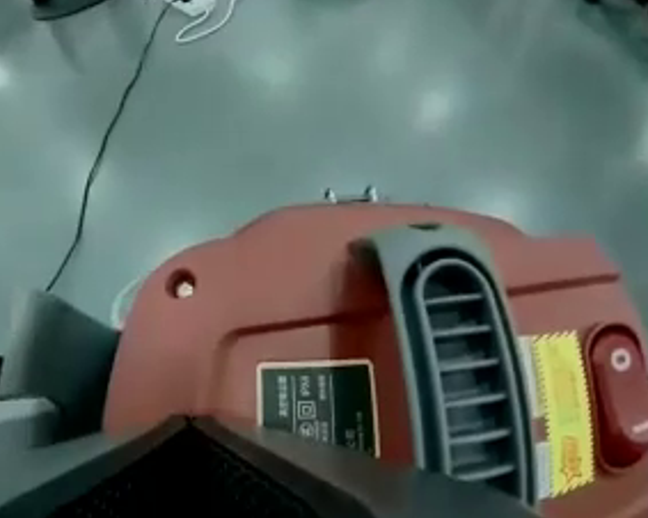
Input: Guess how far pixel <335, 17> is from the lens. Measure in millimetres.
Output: The z-distance from the camera to pixel <335, 17> is 872mm.
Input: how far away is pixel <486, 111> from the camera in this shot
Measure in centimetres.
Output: The range from the camera to pixel <486, 111> is 76.9cm.
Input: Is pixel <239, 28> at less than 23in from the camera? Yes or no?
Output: no
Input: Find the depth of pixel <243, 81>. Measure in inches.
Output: Looking through the camera, pixel <243, 81> is about 29.4in away.
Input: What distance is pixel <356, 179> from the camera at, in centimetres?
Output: From the lens, pixel <356, 179> is about 66.1cm away.
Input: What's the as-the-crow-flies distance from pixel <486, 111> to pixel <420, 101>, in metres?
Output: In the real scene, pixel <486, 111> and pixel <420, 101> are separated by 0.156m, point to point.
